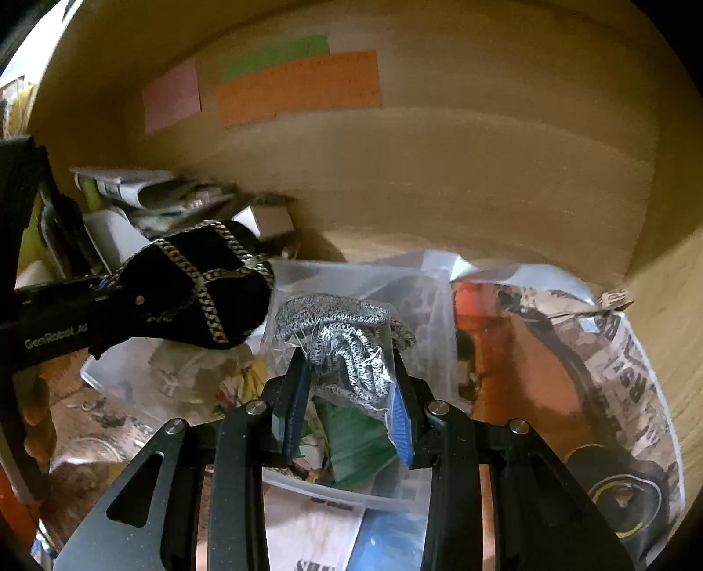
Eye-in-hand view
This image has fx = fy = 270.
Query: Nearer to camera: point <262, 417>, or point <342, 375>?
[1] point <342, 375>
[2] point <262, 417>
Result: 2
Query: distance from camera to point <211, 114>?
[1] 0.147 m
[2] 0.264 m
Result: 2
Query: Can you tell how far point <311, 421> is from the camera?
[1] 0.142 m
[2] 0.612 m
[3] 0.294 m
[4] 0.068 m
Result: 1
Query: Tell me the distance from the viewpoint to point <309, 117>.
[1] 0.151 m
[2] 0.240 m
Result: 2
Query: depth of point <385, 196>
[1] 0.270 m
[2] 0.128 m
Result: 1
